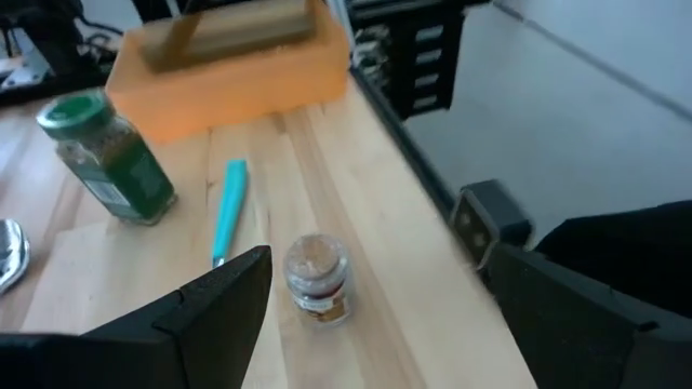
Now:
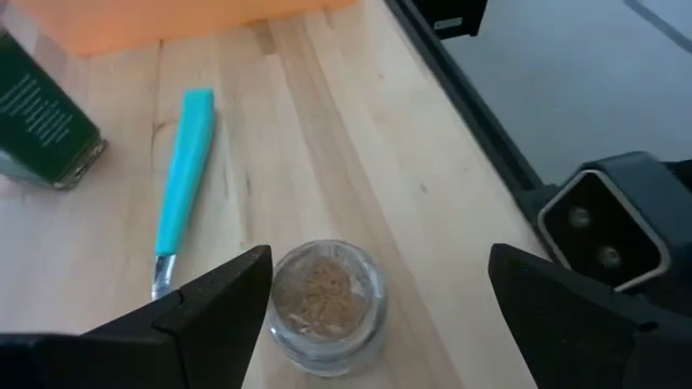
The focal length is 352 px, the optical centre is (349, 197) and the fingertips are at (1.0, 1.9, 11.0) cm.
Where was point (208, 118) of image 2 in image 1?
[242, 177]
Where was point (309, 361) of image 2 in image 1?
[303, 294]
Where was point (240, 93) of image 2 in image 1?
[263, 161]
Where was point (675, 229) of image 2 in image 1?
[501, 219]
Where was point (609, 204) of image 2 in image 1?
[473, 208]
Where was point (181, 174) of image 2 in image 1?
[226, 212]
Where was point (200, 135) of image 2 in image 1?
[237, 188]
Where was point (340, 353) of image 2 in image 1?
[317, 287]
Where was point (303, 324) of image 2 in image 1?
[300, 269]
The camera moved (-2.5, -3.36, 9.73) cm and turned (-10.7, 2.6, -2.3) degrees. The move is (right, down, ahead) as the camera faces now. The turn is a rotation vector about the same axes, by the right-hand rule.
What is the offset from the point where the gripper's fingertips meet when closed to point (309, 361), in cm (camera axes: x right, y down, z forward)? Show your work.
Same point in image 1: (303, 294)
Lens distortion: small
Corrected for the turn = (303, 294) rotated by (10.7, -2.6, 2.3) degrees = (286, 224)
Parallax in y = 224 - 361 = -137 px
Pixels from centre = 224 - 197 = 27 px
Depth = (focal length × move down - pixels from centre × move ahead) / parallax = (352 × (-3.36) - 27 × 9.73) / (-137) = (-1182.72 - 262.71) / (-137) = -1445.43 / (-137) = 10.6 cm
Right of the camera = (x - centre x) × depth / focal length = (309 - 349) × 10.6 / 352 = -1.2 cm
Down from the camera = (y - centre y) × depth / focal length = (361 - 197) × 10.6 / 352 = 4.9 cm
From the fingertips = (right, down, depth) - fingertips = (-1.2, 4.9, 10.6) - (1.0, 1.9, 11.0) = (-2.2, 3.0, -0.4) cm
Would the fingertips close on that exact spot? no
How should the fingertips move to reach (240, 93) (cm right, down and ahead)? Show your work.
Same point in image 1: (263, 161)
Lens distortion: small
Corrected for the turn = (263, 161) rotated by (10.7, -2.6, 2.3) degrees = (245, 88)
Parallax in x = 245 - 240 = 5 px, too small to triangulate
Depth by eye ≈ 23.0 cm
Right of the camera = (x - centre x) × depth / focal length = (240 - 349) × 23.0 / 352 = -7.1 cm
Down from the camera = (y - centre y) × depth / focal length = (93 - 197) × 23.0 / 352 = -6.8 cm
From the fingertips = (right, down, depth) - fingertips = (-7.1, -6.8, 23.0) - (1.0, 1.9, 11.0) = (-8.1, -8.7, 12.0) cm
Would the fingertips close on that exact spot? no
